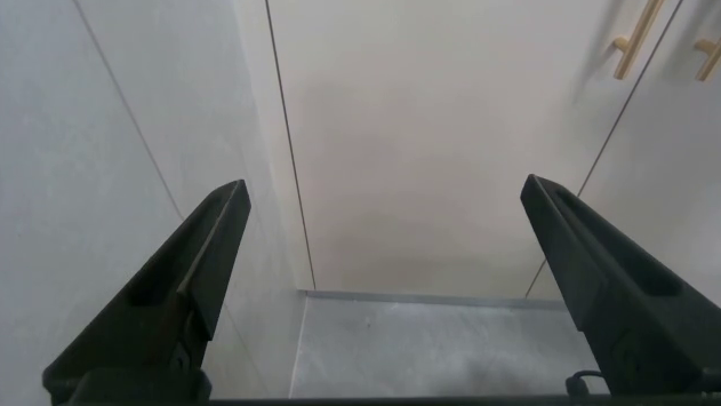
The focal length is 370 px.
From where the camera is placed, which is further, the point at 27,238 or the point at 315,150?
the point at 315,150

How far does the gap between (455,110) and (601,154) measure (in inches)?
8.19

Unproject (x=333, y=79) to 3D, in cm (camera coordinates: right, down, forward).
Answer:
(-2.9, -13.1, 39.7)

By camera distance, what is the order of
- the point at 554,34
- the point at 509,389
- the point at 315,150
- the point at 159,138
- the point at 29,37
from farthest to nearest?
1. the point at 509,389
2. the point at 315,150
3. the point at 554,34
4. the point at 159,138
5. the point at 29,37

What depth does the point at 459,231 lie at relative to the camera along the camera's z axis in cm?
57.5

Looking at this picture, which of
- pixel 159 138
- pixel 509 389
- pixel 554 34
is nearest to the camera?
pixel 159 138

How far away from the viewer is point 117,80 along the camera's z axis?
0.627 feet

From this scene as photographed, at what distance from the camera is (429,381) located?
27.16 inches

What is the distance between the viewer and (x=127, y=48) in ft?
0.644

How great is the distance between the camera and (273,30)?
1.178 feet

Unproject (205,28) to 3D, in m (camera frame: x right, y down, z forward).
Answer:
(-0.117, -0.131, 0.279)

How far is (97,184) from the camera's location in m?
0.183

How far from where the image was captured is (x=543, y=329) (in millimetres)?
762

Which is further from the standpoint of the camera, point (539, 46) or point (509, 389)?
point (509, 389)

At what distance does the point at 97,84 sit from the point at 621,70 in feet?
1.465

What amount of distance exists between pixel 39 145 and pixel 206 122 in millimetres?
145

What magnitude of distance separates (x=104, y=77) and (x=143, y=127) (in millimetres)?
36

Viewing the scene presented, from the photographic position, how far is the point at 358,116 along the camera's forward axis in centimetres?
43.3

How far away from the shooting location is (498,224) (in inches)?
22.11

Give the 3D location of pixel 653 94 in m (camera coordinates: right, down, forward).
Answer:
(0.331, -0.123, 0.418)

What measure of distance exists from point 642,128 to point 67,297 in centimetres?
57.3

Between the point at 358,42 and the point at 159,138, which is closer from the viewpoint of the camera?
the point at 159,138

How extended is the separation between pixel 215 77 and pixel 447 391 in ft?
2.179
